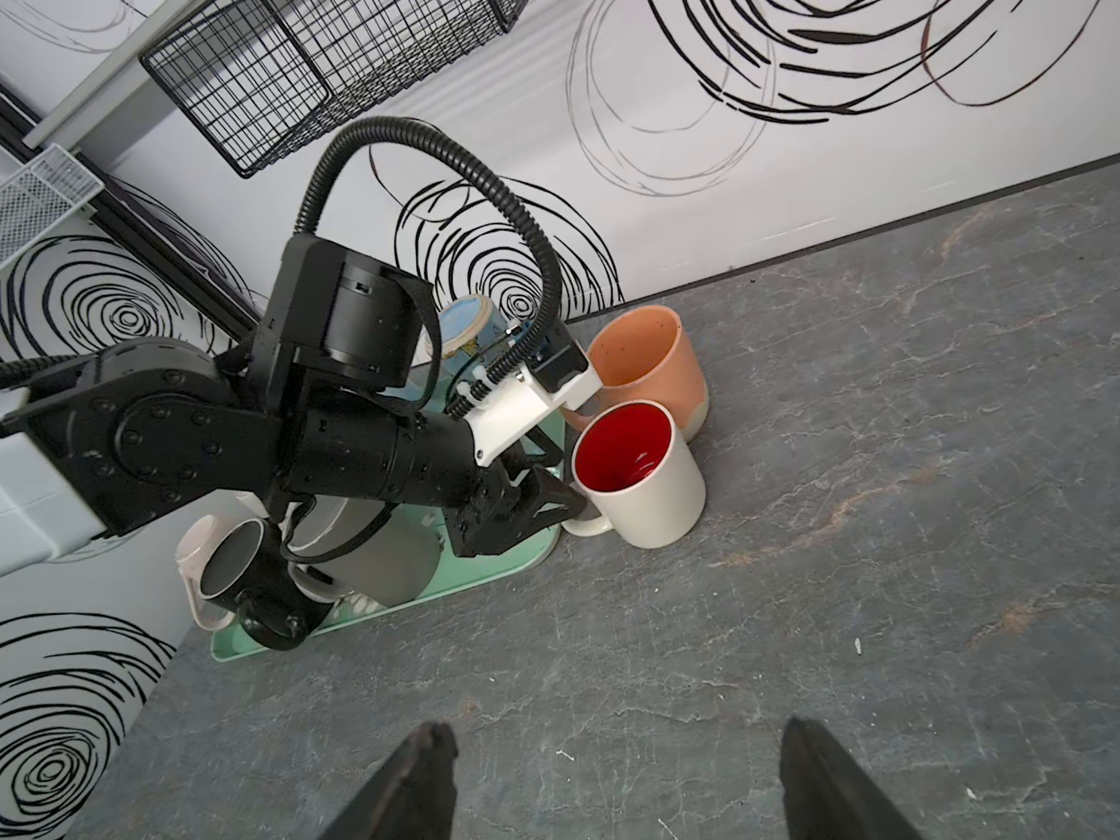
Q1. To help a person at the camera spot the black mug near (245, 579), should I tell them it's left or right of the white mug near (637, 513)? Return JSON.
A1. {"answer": "left"}

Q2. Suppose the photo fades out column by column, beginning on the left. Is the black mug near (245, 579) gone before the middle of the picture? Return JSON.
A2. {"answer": "yes"}

